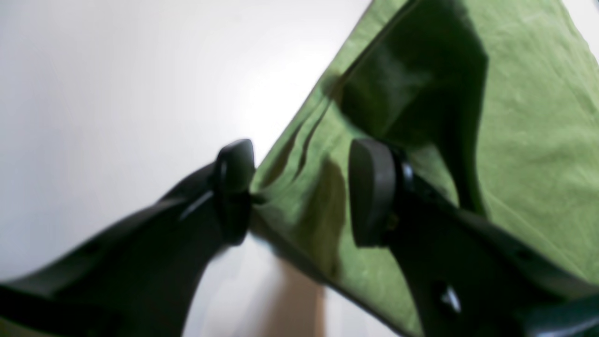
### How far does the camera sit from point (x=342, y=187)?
Approx. 5.0 in.

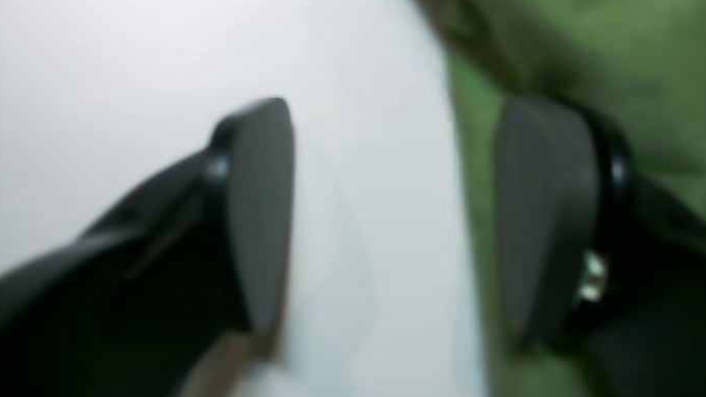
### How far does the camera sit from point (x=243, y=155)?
Approx. 3.4 in.

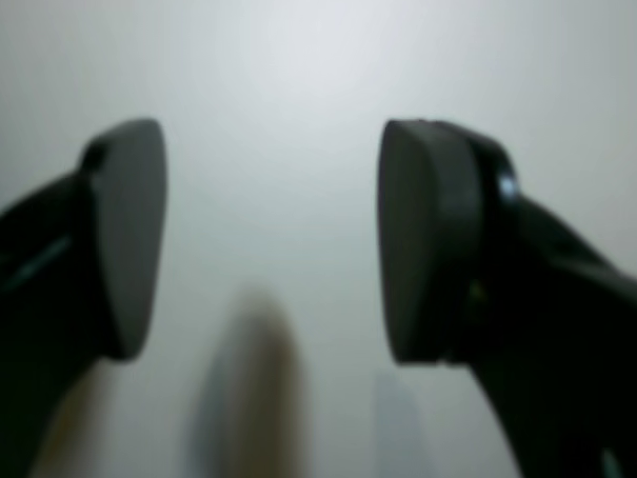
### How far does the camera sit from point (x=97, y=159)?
Approx. 3.2 in.

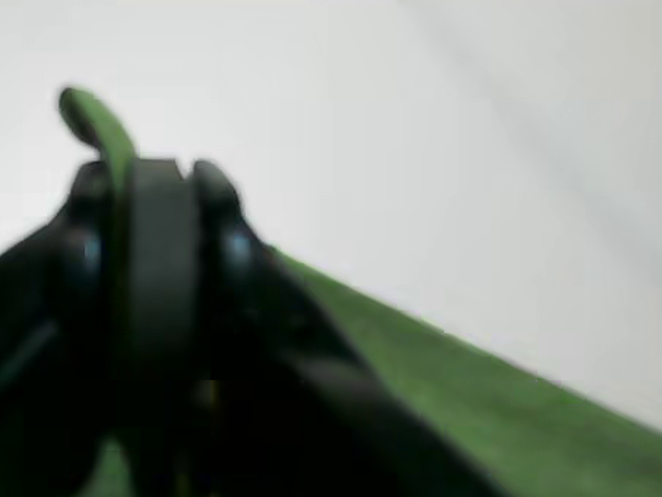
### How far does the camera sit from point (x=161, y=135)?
Approx. 9.5 in.

